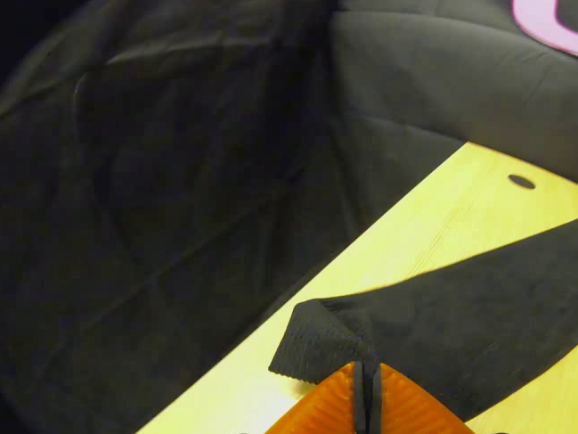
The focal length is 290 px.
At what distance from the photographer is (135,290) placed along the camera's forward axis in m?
0.379

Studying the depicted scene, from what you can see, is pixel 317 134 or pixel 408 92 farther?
pixel 317 134

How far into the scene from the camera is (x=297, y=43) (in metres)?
0.488

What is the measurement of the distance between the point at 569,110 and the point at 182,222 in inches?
30.13

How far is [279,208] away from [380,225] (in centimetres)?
36.4

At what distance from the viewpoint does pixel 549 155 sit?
39.4 cm

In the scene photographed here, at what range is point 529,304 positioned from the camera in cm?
15.4

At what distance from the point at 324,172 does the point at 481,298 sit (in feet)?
1.998

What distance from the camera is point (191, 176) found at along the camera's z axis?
1.387ft

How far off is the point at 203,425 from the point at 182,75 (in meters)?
0.435

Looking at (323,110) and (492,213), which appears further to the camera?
(323,110)

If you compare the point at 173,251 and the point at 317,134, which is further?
the point at 317,134

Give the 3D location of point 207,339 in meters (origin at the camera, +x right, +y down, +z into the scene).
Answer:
(-0.179, 0.262, 0.497)

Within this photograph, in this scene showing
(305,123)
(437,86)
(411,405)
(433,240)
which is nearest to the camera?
(411,405)

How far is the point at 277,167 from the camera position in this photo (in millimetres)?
582

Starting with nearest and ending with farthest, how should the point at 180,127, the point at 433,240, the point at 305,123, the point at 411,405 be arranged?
the point at 411,405 → the point at 433,240 → the point at 180,127 → the point at 305,123

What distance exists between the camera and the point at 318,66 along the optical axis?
630 mm

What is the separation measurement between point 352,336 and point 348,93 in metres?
0.699

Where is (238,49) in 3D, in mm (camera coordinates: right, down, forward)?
(-110, -315, 391)

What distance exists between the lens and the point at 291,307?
0.192 m

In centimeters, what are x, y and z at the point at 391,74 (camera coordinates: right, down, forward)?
(21.4, -40.1, 57.1)

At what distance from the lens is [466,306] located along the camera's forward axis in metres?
0.168

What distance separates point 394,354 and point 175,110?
414mm
